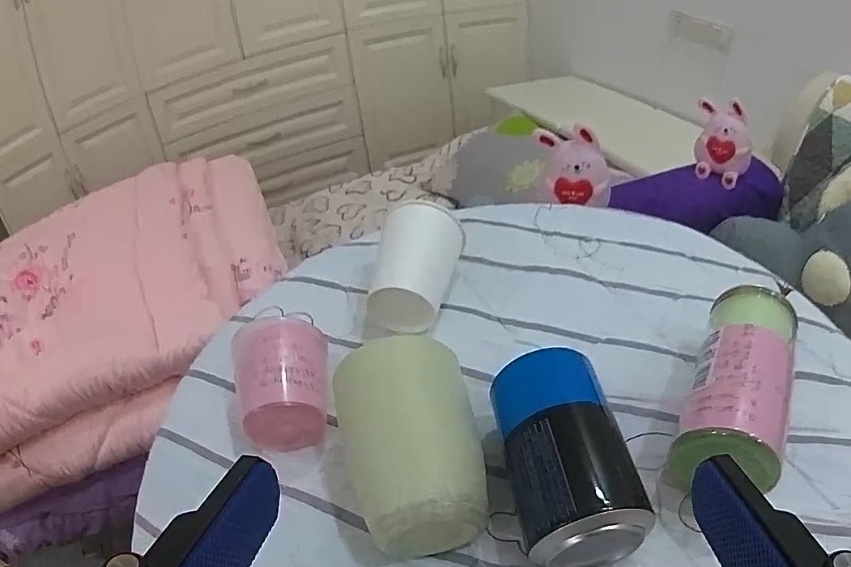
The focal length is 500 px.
If this camera image were flipped horizontally twice, which side of the white cup at [423, 241] would the pink cup at [279, 354] be on: left or right?
=> left
To tow the pink cup at [279, 354] toward the nearer side edge of the picture, do you pull it right?
=> no
